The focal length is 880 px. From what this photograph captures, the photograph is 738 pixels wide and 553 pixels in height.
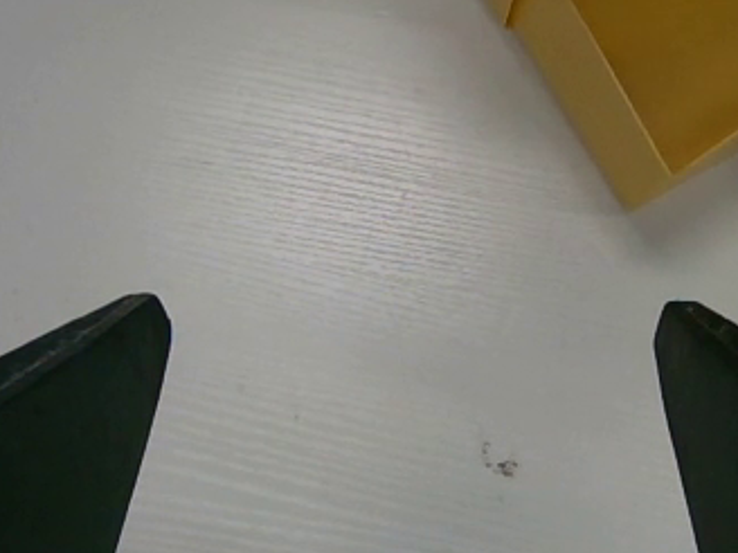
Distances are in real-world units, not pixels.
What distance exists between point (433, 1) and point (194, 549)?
25.2 centimetres

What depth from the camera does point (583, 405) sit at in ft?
1.157

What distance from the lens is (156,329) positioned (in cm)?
15.4

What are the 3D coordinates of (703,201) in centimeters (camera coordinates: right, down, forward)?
(14.5, -3.3, 37.1)

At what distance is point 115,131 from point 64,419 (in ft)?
0.934

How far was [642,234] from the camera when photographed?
14.49 inches

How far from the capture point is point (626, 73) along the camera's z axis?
381 millimetres

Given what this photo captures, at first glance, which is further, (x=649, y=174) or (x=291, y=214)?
(x=291, y=214)

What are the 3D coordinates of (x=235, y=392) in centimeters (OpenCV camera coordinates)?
(-5.2, 4.5, 35.6)

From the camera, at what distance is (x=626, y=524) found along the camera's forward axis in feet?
1.123

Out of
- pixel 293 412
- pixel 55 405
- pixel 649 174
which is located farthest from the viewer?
pixel 293 412

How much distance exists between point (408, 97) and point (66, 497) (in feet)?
0.956

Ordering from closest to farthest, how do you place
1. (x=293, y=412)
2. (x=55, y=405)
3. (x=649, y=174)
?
(x=55, y=405)
(x=649, y=174)
(x=293, y=412)

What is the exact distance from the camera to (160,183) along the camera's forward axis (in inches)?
14.78

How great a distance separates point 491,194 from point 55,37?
0.204 meters

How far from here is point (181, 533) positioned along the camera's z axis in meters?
0.344

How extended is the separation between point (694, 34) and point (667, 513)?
21.1cm

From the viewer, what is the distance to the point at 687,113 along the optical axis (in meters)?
0.377

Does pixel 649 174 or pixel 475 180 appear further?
pixel 475 180

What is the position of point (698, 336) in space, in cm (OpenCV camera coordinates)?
(4.8, 0.9, 12.5)

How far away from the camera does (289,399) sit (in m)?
0.355

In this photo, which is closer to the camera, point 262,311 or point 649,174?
point 649,174

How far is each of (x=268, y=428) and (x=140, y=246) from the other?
3.61 inches
